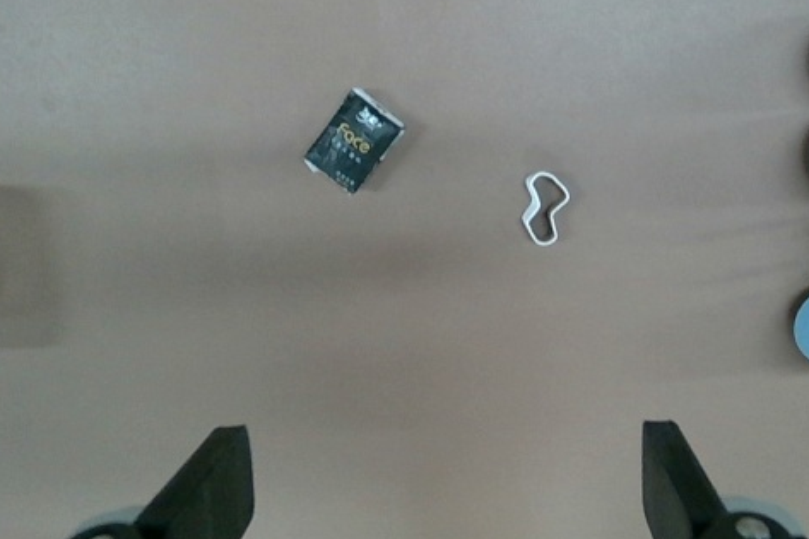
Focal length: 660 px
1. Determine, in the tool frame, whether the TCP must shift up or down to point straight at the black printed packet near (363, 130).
Up
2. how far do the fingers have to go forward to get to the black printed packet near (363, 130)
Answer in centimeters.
42.0 centimeters
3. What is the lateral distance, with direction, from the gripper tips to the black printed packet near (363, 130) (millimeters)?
Left by 96 millimeters
